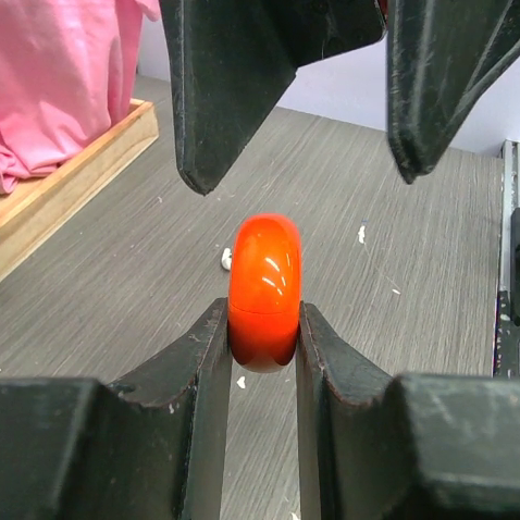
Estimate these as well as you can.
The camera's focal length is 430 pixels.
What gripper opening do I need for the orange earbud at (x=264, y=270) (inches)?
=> 0.8
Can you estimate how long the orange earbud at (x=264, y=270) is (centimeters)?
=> 4.6
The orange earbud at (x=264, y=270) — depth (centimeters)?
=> 11.4
